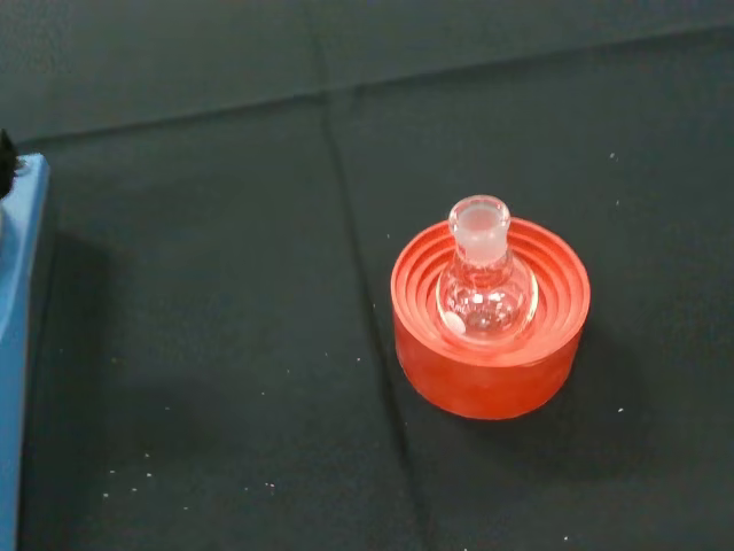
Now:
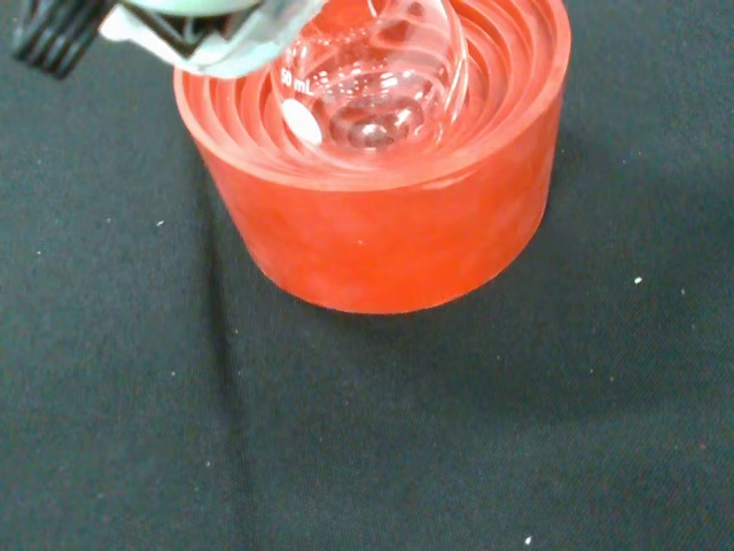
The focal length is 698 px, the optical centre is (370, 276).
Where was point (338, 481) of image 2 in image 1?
[468, 507]
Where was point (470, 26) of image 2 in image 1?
[537, 271]
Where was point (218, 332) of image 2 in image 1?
[396, 423]
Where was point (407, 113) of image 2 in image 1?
[507, 320]
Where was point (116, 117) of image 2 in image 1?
[319, 288]
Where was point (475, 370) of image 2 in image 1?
[536, 453]
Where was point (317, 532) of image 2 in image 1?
[459, 531]
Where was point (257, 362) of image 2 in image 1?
[419, 441]
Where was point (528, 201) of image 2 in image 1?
[565, 367]
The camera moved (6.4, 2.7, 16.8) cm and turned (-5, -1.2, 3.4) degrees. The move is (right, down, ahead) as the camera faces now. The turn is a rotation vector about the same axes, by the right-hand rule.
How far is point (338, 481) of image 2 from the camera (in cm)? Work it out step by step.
Match in image 1: (468, 507)
Lens distortion: small
With the camera's turn undone = (468, 507) rotated by (5, 1.2, -3.4) degrees = (492, 435)
Shift in x = 492 - 338 = 154 px
Pixels from centre = 492 - 370 = 122 px
Depth = (focal length × move right - pixels from centre × move ahead) / shift = (698 × 6.4 - 122 × 16.8) / 154 = (4467.2 - 2049.6) / 154 = 2417.6 / 154 = 15.7 cm
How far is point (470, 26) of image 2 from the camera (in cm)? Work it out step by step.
Match in image 1: (537, 271)
Lens distortion: small
With the camera's turn undone = (537, 271) rotated by (5, 1.2, -3.4) degrees = (551, 199)
Shift in y = 199 - 26 = 173 px
Pixels from centre = 199 - 276 = -77 px
Depth = (focal length × move down - pixels from centre × move ahead) / shift = (698 × 2.7 - (-77) × 16.8) / 173 = (1884.6 - (-1293.6)) / 173 = 3178.2 / 173 = 18.4 cm
